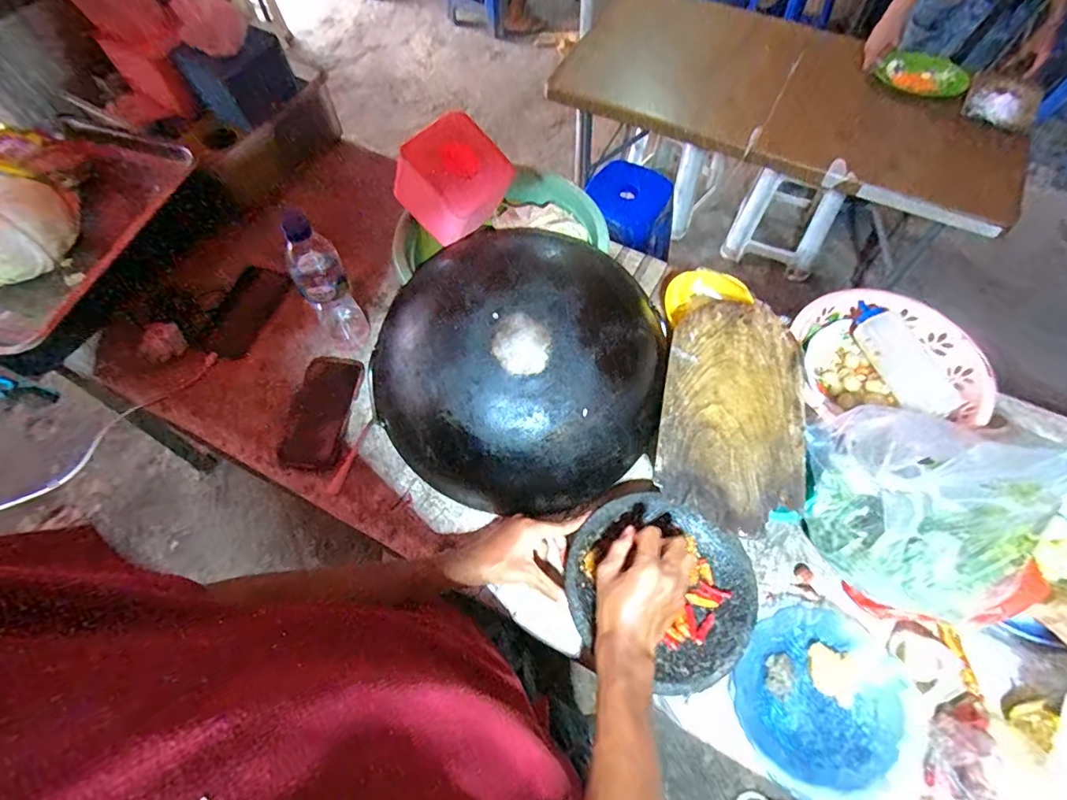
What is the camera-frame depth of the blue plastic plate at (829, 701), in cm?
55.4
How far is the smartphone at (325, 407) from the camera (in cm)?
71.2
